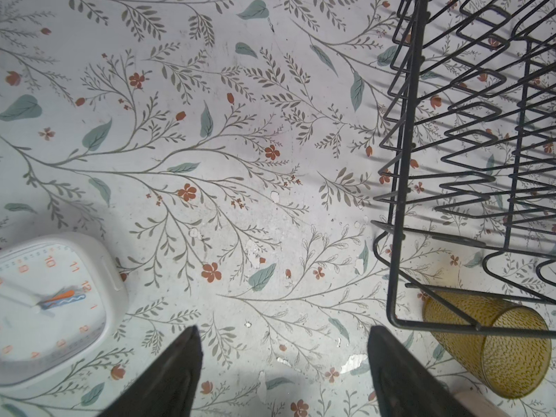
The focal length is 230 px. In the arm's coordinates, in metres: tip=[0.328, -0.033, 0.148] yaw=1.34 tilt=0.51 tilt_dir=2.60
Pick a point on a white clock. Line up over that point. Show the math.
White clock: at (51, 301)
Going straight down, the gripper lands at: (269, 263)
Error right in the picture ≈ -0.162 m
Error up in the picture ≈ -0.012 m
Picture right, in the arm's axes = (cos(yaw), sin(yaw)) = (cos(1.34), sin(1.34)) = (0.229, 0.973)
Picture up, in the arm's axes = (-sin(yaw), cos(yaw)) = (-0.973, 0.229)
Move = error right * picture right + error up * picture up = -0.162 * (0.229, 0.973) + (-0.012) * (-0.973, 0.229) = (-0.025, -0.160) m
Goal = tip + move = (0.328, -0.033) + (-0.025, -0.160) = (0.303, -0.193) m
Length of the move = sqrt((-0.025)^2 + (-0.160)^2) = 0.162 m
Lined up before moving (within 0.02 m)? 0.162 >= 0.02, so no
